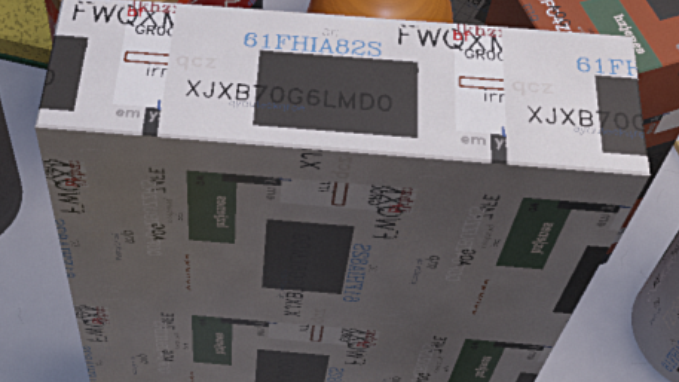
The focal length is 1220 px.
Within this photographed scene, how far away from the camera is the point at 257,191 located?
391mm

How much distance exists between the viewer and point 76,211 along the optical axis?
40.7 cm

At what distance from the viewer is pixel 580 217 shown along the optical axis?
15.62 inches

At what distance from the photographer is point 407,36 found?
0.393 metres

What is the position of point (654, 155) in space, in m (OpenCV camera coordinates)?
(0.145, -0.017, 0.583)

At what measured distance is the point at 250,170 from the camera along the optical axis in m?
0.380

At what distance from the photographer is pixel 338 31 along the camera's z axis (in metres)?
0.392

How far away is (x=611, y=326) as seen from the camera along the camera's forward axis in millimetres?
661

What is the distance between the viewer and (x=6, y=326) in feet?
2.062

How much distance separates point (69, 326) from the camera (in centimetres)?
63.2
